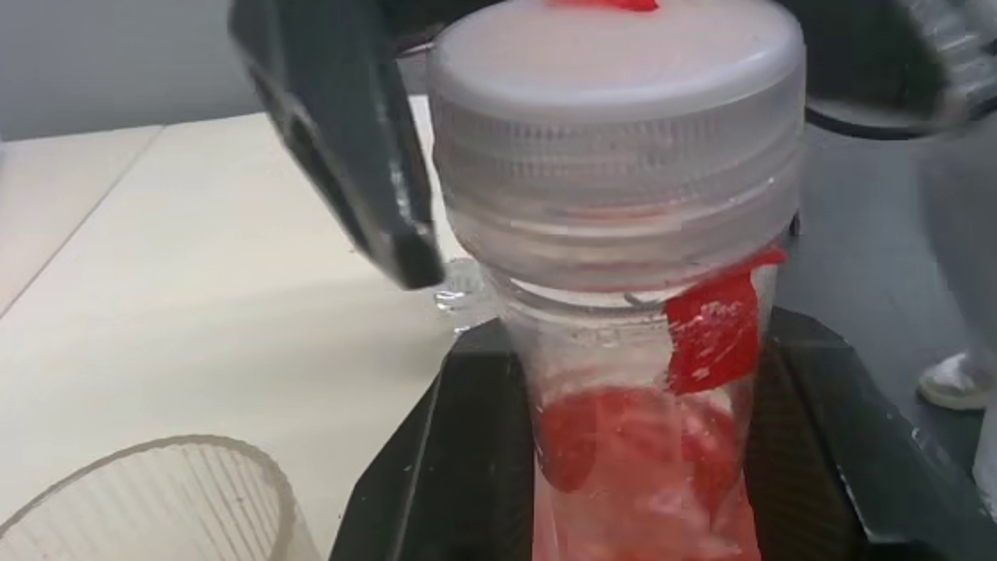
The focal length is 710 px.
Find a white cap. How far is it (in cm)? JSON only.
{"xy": [616, 148], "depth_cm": 5.6}
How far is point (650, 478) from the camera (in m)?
0.08
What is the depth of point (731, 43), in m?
0.06
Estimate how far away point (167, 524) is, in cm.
17.7
